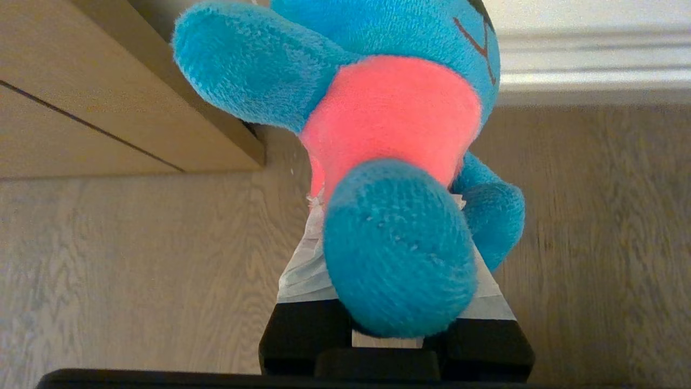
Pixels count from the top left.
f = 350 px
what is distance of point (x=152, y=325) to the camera Depth: 63.7 centimeters.
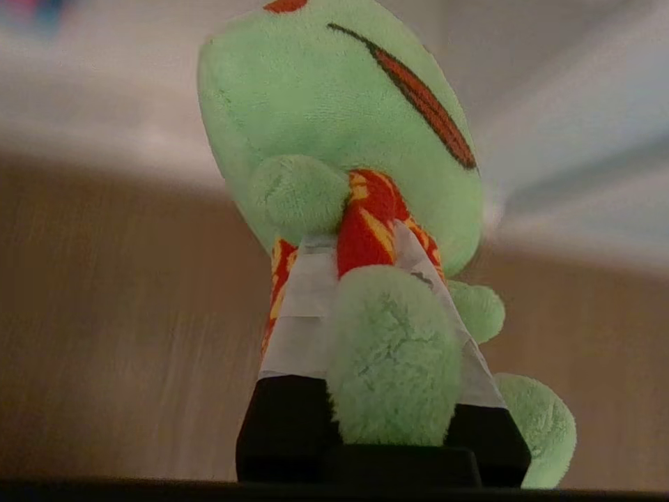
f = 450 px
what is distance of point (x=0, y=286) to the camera Depth: 68.3 centimeters.
